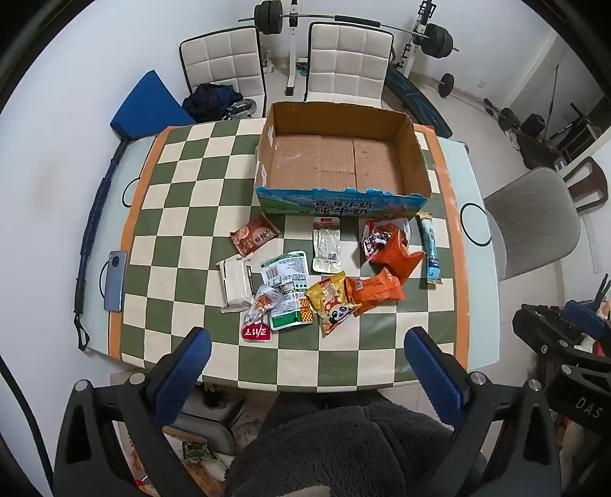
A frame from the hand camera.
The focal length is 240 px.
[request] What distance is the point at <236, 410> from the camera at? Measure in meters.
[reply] about 0.859 m
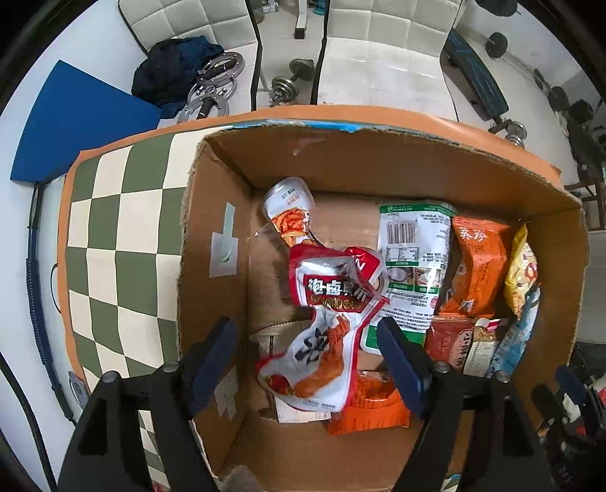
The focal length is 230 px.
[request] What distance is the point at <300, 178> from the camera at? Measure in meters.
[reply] about 0.168 m
